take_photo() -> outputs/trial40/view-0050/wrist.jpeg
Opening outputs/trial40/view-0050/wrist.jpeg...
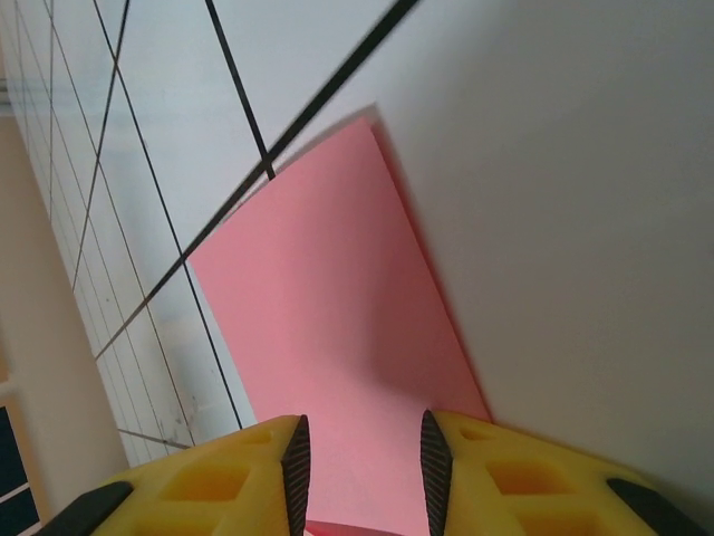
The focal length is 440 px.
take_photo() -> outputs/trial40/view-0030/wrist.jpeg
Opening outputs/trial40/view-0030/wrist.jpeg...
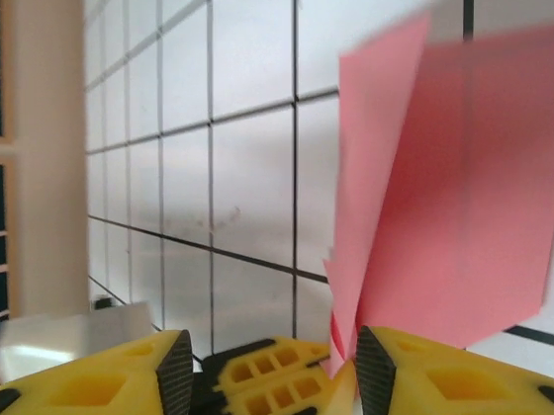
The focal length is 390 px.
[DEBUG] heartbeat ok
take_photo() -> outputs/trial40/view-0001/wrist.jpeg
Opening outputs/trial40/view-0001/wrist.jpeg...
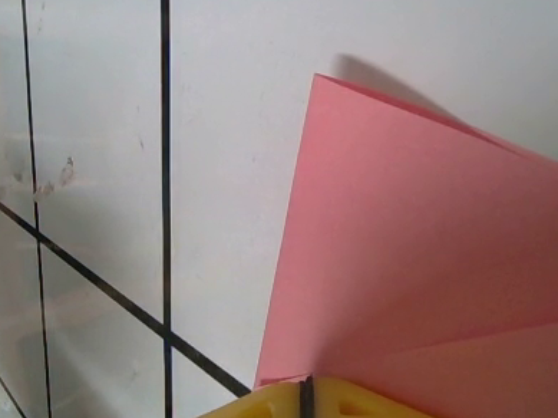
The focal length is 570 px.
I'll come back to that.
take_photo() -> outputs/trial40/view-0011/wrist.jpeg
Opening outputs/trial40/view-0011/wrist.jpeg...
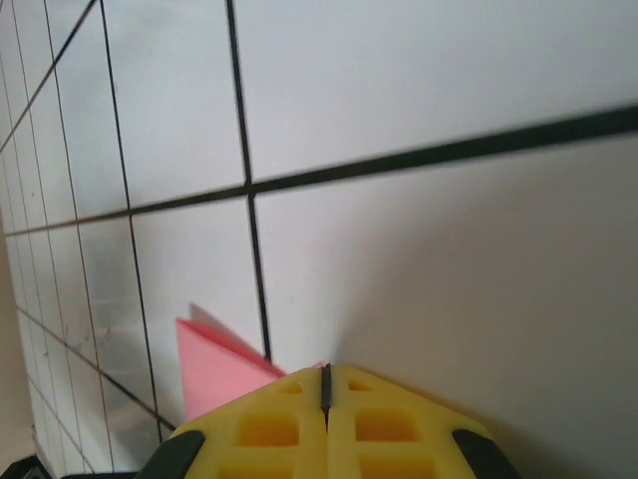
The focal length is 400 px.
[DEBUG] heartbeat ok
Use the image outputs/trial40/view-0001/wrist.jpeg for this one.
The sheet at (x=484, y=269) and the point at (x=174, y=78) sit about 8.2 centimetres from each other.
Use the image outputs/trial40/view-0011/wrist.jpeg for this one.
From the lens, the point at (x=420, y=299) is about 7.7 centimetres away.
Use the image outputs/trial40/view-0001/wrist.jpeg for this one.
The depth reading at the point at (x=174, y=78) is 12.4 centimetres.
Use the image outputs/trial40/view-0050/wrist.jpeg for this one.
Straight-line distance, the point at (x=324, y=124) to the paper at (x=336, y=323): 4.9 centimetres.
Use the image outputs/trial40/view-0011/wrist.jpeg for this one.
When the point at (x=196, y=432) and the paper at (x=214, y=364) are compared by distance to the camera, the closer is the point at (x=196, y=432).
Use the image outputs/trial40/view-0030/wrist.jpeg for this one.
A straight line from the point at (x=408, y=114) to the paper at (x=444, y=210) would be 4.5 centimetres long.
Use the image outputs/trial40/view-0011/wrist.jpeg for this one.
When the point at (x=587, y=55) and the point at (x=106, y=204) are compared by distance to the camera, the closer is the point at (x=587, y=55).
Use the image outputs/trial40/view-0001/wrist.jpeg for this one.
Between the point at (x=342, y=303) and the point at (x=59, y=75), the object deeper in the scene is the point at (x=59, y=75).
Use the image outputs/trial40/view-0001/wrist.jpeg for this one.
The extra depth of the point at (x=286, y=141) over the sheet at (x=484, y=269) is 3.1 centimetres.
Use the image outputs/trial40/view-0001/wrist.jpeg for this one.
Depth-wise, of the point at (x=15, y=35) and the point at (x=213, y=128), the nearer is the point at (x=213, y=128).
